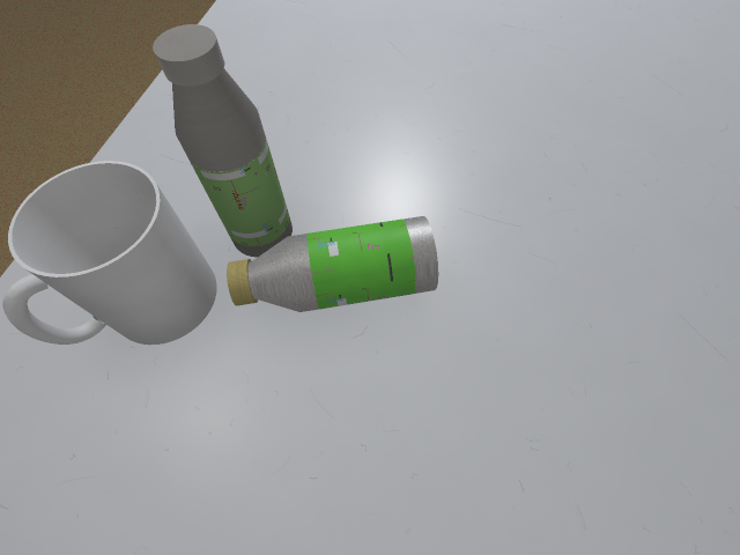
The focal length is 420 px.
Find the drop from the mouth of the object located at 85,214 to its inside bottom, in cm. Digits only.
9.0

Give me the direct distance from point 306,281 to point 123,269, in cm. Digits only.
9.9

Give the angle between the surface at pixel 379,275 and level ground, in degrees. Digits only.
53

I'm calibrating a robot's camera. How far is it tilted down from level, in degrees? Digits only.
60

